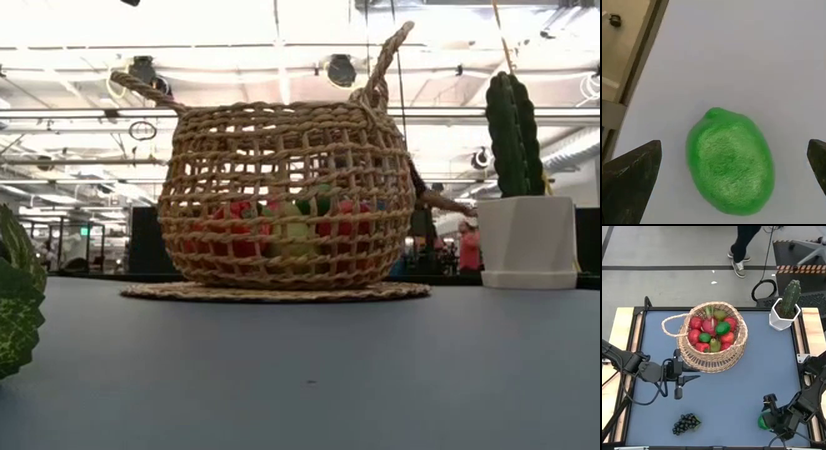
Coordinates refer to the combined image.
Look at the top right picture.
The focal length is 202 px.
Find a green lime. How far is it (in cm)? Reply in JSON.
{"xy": [729, 162], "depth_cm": 14.2}
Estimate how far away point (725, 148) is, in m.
0.14
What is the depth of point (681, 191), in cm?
19.4
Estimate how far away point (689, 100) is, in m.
0.20
